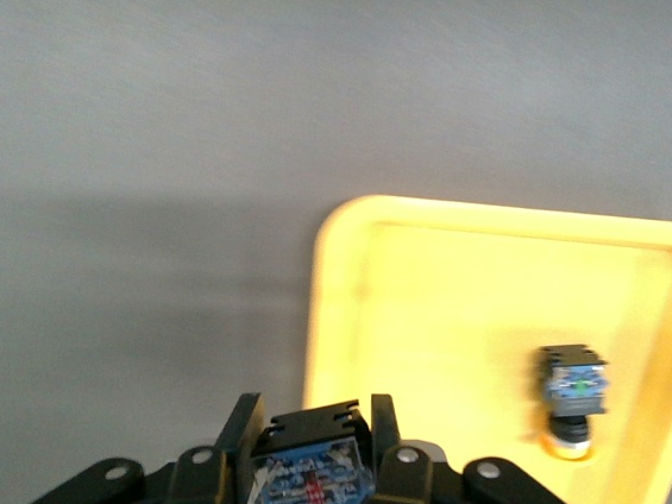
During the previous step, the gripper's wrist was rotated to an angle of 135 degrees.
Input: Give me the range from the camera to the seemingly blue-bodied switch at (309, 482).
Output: 138 mm.
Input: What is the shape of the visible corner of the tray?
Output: Rounded
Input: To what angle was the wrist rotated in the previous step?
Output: 135 degrees
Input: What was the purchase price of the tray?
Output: The price of the tray cannot be determined from the photo.
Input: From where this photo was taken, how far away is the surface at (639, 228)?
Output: 278 mm.
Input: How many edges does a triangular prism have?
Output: Nine edges
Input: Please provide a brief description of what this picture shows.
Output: A black gripper holds a small component with a black top and a blue body, near a yellow tray on a grey surface that contains a similar component.
